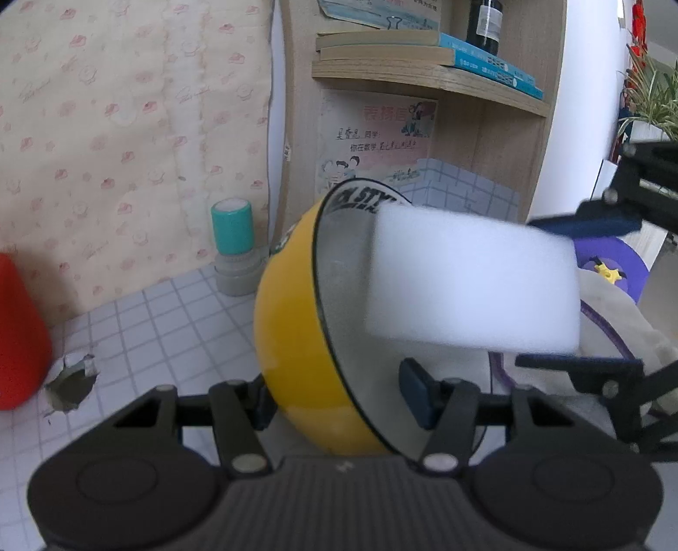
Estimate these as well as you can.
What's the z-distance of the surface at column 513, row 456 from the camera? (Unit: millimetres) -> Around 54 millimeters.
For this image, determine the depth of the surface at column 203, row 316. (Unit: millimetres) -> Close to 200 millimeters.
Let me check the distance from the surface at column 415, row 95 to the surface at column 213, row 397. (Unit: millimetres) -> About 283 millimeters apart.
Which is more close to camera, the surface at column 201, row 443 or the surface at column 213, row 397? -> The surface at column 213, row 397, it seems.
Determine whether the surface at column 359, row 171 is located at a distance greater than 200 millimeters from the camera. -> Yes
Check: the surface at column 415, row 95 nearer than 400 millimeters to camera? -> Yes
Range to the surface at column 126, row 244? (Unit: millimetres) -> 195 millimeters, roughly.
